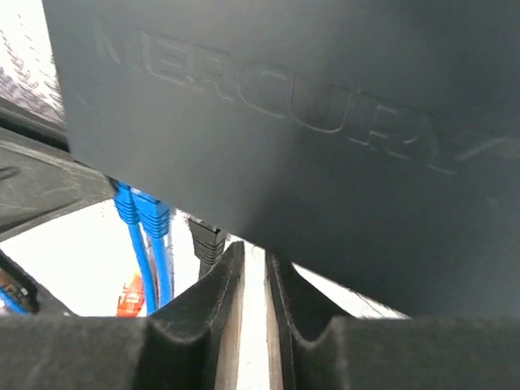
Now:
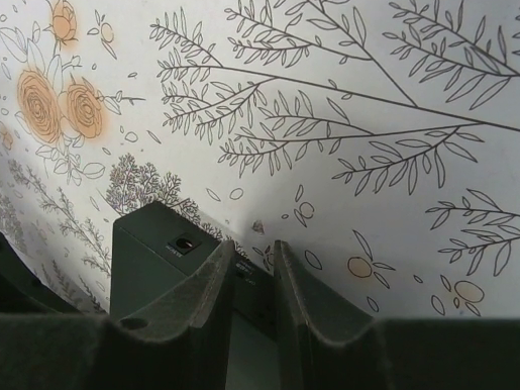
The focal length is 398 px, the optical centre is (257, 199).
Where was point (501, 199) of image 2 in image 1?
out of view
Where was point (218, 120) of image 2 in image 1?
out of view
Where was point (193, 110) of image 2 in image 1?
out of view
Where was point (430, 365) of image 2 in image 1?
on the gripper
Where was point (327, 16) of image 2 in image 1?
out of view
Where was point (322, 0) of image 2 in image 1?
out of view
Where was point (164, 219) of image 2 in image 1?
out of view
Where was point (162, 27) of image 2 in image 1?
out of view
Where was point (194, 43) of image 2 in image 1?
out of view
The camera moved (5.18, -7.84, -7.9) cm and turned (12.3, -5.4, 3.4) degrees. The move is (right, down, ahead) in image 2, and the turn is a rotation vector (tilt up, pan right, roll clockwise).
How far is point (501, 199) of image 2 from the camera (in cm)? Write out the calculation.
Same point in image 1: out of view, so can't triangulate
Depth by eye ≈ 10.4 cm
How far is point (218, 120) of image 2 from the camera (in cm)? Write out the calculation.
Same point in image 1: out of view, so can't triangulate
Depth by eye ≈ 14.6 cm
